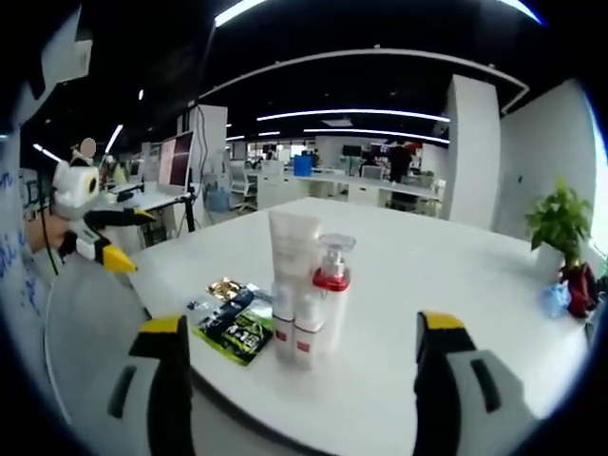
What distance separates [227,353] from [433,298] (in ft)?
1.286

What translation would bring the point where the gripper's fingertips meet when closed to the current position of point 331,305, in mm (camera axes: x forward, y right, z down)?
(66, 18, 25)

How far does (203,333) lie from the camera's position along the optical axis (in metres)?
0.246

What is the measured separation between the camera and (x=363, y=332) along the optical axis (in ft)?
0.889

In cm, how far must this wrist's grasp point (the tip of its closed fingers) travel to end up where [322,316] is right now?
7.2

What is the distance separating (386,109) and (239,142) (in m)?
3.904

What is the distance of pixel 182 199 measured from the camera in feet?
2.047

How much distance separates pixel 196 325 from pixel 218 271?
0.578 feet

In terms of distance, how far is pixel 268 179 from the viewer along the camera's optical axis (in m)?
3.091

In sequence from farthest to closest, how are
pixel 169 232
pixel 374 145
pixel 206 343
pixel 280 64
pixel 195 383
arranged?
1. pixel 374 145
2. pixel 280 64
3. pixel 169 232
4. pixel 206 343
5. pixel 195 383

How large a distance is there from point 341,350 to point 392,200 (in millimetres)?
3220

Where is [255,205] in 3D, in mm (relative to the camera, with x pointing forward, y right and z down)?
(3510, -851, -389)

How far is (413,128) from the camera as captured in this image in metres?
4.233

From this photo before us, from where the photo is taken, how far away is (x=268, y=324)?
0.283 m

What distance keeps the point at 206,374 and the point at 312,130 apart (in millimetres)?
5459

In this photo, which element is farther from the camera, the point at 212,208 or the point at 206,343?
the point at 212,208

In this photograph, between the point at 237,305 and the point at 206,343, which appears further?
the point at 237,305

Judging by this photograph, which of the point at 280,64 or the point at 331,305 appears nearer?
the point at 331,305

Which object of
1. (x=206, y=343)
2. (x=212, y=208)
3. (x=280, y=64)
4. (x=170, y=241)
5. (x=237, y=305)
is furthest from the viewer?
(x=212, y=208)

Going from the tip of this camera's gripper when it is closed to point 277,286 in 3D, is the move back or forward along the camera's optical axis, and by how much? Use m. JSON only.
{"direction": "forward", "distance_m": 0.074}

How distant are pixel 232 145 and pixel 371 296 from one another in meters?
5.601

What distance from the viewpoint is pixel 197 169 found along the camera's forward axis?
356.1 centimetres

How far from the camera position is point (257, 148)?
5.032 meters

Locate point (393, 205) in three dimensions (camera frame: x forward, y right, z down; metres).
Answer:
(3.055, 1.512, -0.358)

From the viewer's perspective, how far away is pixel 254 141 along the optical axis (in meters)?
5.048

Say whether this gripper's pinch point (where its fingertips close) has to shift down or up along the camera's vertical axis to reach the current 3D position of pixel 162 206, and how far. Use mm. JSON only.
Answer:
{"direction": "up", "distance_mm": 125}

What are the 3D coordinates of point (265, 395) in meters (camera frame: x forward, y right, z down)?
(0.167, -0.043, 0.195)
